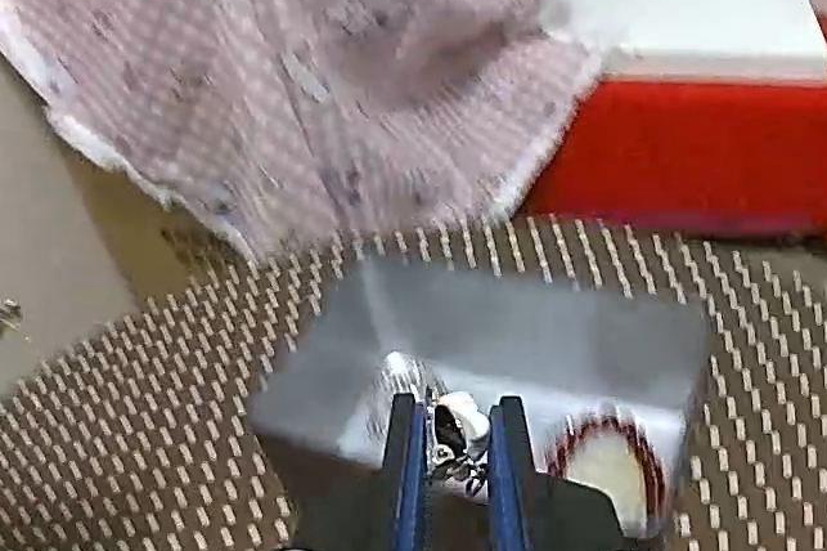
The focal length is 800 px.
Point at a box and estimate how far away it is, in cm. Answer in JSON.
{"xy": [529, 317], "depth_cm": 30.5}
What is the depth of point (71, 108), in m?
0.96
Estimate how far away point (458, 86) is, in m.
1.24
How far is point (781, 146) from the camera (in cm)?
120.4
